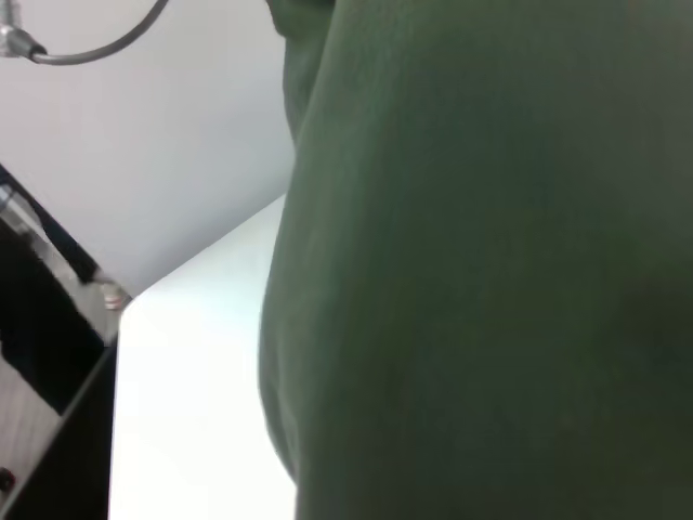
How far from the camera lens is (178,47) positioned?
59.6cm

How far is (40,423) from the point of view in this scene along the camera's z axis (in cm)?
192.3

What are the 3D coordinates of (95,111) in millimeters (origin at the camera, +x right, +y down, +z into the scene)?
(-233, -138, 599)

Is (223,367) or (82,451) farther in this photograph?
(82,451)

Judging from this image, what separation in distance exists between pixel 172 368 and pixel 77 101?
263 millimetres

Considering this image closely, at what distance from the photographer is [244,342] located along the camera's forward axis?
18.88 inches

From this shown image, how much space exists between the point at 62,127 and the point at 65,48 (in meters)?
0.070

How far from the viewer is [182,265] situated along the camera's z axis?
65.3 centimetres

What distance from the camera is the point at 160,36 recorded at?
1.928 feet

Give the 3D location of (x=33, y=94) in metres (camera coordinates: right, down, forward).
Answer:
(-0.277, -0.147, 0.575)

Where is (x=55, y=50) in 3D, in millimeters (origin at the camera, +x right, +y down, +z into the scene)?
(-253, -182, 564)

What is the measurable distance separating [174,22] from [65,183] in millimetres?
183

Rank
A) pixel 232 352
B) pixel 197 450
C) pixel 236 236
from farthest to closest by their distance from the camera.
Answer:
pixel 236 236 → pixel 232 352 → pixel 197 450

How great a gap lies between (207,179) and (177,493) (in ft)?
1.132

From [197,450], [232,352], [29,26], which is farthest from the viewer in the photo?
[29,26]

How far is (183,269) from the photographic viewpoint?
647 millimetres

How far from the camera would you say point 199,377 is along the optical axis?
0.478 metres

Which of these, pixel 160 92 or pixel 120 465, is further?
pixel 160 92

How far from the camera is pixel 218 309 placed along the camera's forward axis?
21.36 inches

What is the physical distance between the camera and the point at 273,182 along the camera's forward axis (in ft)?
2.208

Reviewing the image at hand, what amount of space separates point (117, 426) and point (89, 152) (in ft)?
0.869

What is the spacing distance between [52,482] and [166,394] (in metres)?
0.145

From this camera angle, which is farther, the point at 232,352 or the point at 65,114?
the point at 65,114
